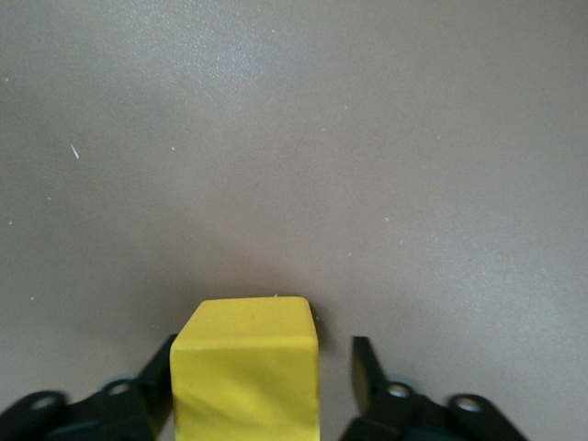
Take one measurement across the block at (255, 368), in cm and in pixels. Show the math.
True size ~ 4.5 cm
Opposite edges: (171, 370), (318, 368)
Size in pixels = sqrt((318 - 171)**2 + (370 - 368)**2) = 147 px
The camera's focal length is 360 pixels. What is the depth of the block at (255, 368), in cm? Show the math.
Depth = focal length * true size / size in pixels = 360 * 4.5 / 147 = 11.0 cm
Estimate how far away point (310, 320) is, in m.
0.131
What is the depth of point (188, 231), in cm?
15.8
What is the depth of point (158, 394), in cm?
12.1
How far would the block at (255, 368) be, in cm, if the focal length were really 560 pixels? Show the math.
Depth = focal length * true size / size in pixels = 560 * 4.5 / 147 = 17.1 cm
